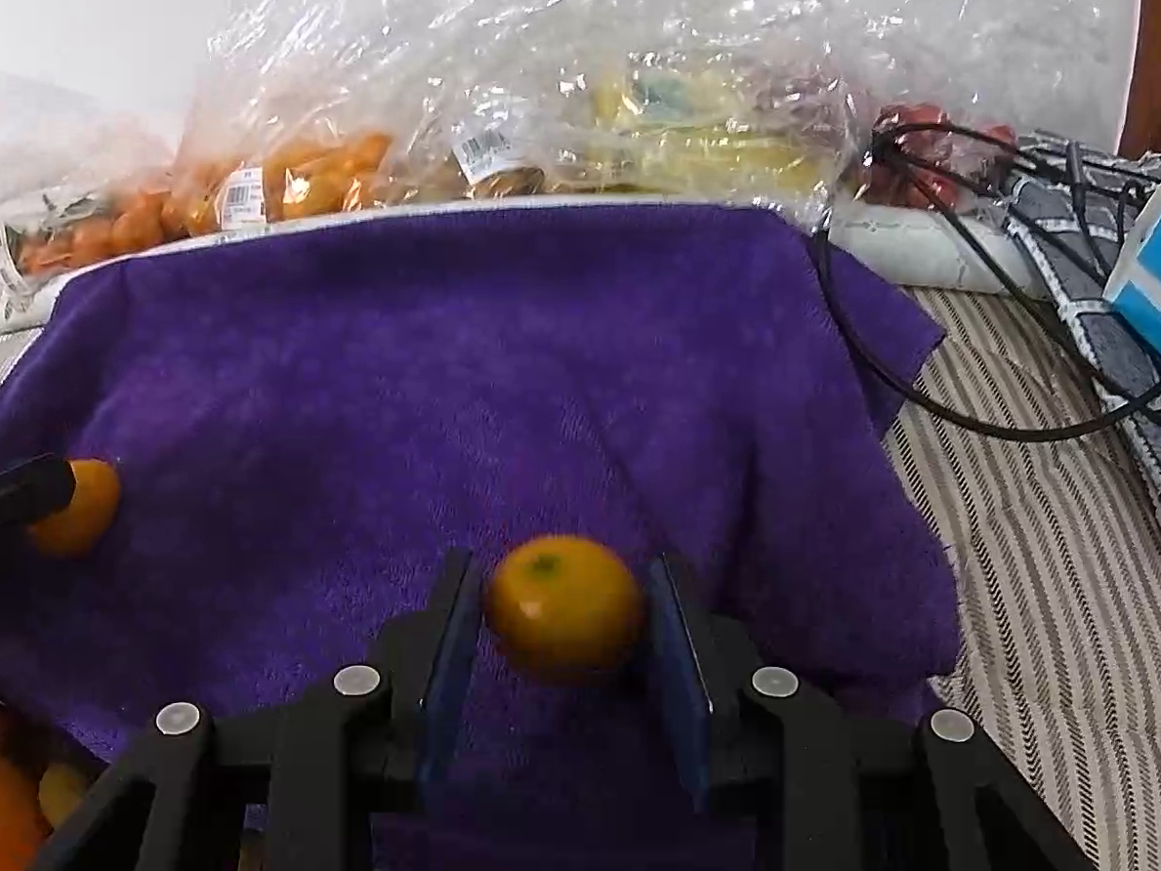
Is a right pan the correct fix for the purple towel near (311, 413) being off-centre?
no
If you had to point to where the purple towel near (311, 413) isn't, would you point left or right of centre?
right
